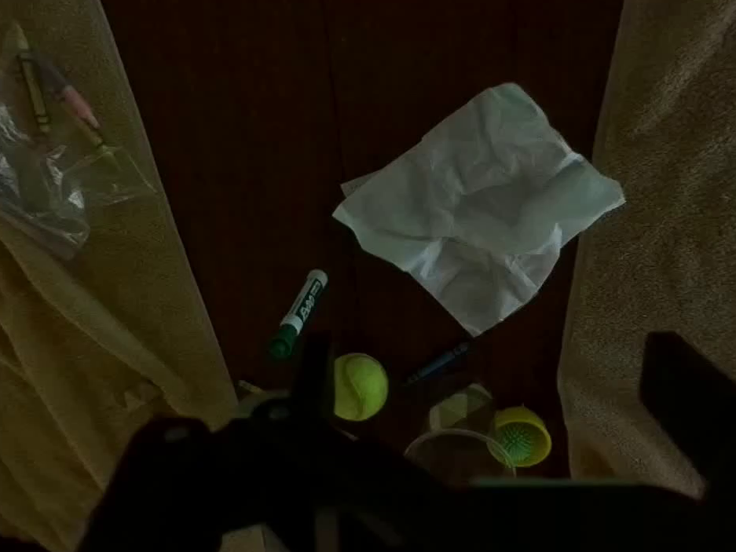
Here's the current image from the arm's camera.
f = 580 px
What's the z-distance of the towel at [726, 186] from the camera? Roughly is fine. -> Judging by eye, the towel at [726, 186] is 44 centimetres from the camera.
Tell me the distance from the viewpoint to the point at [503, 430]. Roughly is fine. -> The z-distance from the camera to the point at [503, 430] is 58 centimetres.
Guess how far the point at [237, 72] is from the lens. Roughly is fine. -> In this image, the depth of the point at [237, 72] is roughly 47 centimetres.
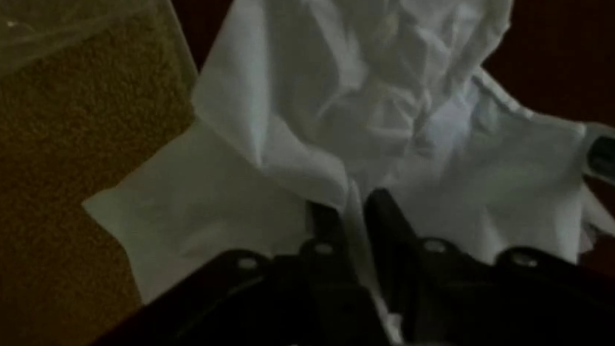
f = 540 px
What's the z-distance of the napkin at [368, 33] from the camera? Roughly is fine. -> Judging by eye, the napkin at [368, 33] is 16 centimetres from the camera.
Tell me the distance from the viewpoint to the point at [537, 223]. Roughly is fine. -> The z-distance from the camera to the point at [537, 223] is 18 centimetres.
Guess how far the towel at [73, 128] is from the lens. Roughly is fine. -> In this image, the depth of the towel at [73, 128] is roughly 19 centimetres.
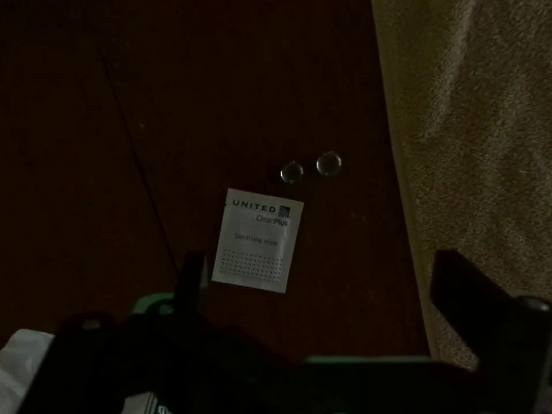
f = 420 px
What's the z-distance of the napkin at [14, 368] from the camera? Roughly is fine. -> Judging by eye, the napkin at [14, 368] is 33 centimetres from the camera.
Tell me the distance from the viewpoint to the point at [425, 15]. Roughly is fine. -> The z-distance from the camera to the point at [425, 15] is 35 centimetres.
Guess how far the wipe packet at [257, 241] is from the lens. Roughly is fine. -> In this image, the depth of the wipe packet at [257, 241] is roughly 36 centimetres.
